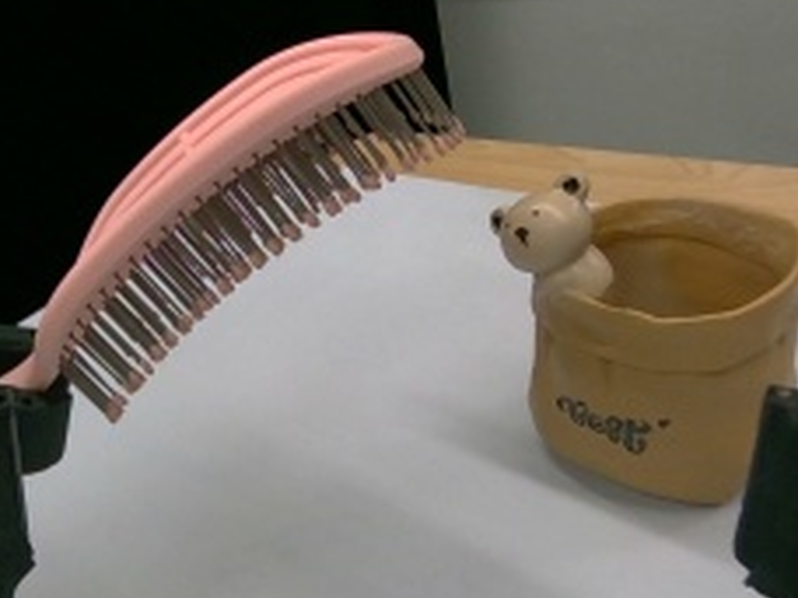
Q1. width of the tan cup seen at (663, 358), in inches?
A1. Best guess: 3 in.

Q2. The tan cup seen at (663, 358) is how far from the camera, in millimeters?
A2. It's about 214 mm away.

